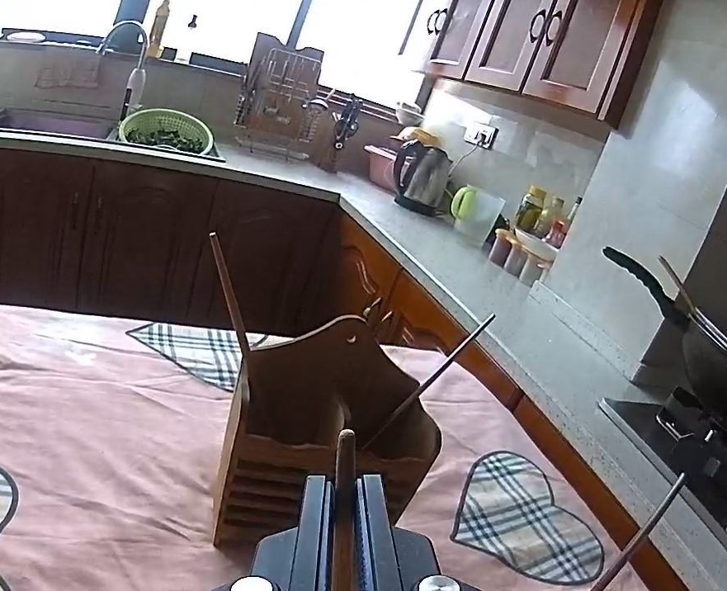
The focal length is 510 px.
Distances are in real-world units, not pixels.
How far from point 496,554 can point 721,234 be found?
2.980 ft

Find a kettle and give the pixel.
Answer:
(422, 175)

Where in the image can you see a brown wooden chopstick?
(342, 579)

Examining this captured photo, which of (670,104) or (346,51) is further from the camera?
(346,51)

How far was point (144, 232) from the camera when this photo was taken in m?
1.299

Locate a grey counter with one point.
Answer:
(466, 284)

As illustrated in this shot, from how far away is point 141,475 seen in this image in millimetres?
369

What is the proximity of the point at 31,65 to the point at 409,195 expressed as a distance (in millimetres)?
1454

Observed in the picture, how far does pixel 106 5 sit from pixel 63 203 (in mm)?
945

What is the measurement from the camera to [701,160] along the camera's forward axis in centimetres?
94.9

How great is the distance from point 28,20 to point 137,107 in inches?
26.63

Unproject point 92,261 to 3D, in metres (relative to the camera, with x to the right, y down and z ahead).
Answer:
(-0.735, -0.108, 1.283)

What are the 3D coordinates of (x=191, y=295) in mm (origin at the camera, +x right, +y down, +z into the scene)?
(-483, -4, 1411)

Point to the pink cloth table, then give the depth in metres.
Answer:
[46, 391], 0.413 metres

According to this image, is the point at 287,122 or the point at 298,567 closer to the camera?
the point at 298,567

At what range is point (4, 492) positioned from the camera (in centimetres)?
29.4

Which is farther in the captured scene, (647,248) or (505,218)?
(505,218)

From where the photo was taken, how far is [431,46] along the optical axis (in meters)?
1.846

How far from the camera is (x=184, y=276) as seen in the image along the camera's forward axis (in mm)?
1383

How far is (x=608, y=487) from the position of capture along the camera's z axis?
1.849ft

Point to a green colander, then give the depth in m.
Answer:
[165,128], 1.529 m

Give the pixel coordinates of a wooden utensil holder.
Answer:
(326,432)

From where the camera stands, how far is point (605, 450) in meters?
0.645
